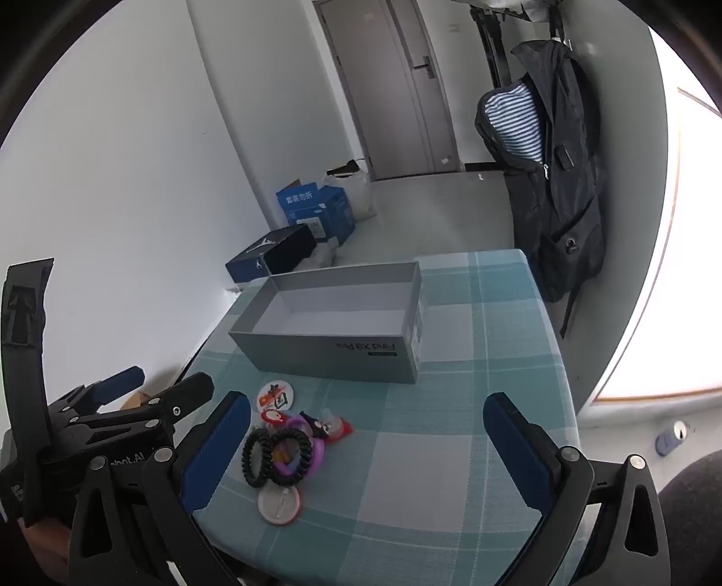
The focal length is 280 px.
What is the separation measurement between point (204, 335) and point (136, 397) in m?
0.439

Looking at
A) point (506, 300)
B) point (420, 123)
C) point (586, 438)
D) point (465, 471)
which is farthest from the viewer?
point (420, 123)

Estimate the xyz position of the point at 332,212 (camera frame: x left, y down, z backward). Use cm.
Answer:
(19.2, -52.8, -139.0)

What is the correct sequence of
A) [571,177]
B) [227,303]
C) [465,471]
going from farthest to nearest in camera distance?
[227,303] > [571,177] > [465,471]

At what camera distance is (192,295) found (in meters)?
0.968

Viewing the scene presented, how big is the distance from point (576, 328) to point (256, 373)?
643mm

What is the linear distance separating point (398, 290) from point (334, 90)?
2476mm

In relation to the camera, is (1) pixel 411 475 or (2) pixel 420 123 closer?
(1) pixel 411 475

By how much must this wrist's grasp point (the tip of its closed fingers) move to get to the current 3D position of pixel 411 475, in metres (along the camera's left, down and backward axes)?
(-0.029, 0.081, -0.047)

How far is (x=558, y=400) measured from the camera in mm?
175

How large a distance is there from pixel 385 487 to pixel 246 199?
136.7 centimetres

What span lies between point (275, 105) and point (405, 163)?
1318 millimetres

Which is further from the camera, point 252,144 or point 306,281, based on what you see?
point 252,144

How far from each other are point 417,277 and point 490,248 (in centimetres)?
102.1

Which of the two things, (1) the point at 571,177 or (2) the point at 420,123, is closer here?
(1) the point at 571,177

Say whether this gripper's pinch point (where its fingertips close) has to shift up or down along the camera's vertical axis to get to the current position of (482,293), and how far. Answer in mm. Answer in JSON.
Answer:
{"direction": "up", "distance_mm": 58}

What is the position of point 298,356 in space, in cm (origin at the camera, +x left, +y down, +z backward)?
(6.5, 4.0, -24.9)

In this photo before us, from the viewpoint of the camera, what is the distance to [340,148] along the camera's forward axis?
2.001 meters

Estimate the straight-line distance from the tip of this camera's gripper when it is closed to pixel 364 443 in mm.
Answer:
103

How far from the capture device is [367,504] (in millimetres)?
167

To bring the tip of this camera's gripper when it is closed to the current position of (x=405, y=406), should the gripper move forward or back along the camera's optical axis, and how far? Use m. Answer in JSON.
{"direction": "forward", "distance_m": 0.093}

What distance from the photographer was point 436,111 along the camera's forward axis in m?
1.813

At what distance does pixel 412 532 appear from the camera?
14.2 cm

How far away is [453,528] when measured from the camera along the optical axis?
13.6cm

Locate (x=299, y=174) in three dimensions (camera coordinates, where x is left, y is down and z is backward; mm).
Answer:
(441, -878, -1575)

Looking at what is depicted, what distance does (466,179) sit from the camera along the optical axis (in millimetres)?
1908

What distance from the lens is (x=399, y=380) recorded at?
23.7 centimetres
